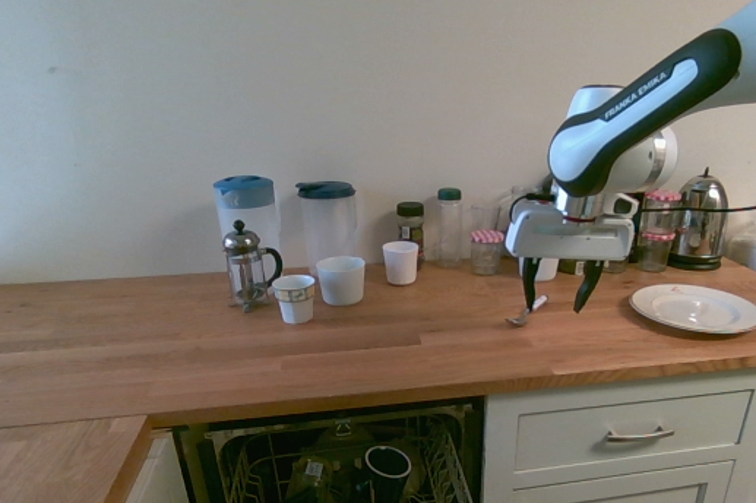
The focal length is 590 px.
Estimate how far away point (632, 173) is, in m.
0.74
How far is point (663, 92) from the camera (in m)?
0.62
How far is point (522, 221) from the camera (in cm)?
88.0
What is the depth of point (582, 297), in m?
0.97
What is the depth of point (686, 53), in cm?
59.9
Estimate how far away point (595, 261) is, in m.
0.94
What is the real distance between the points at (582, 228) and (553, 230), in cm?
4.7
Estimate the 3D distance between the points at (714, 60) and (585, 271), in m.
0.41
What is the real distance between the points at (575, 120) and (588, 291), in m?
0.32
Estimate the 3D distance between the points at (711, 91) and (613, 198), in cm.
27.5
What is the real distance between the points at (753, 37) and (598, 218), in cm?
34.9
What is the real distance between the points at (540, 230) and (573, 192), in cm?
15.6
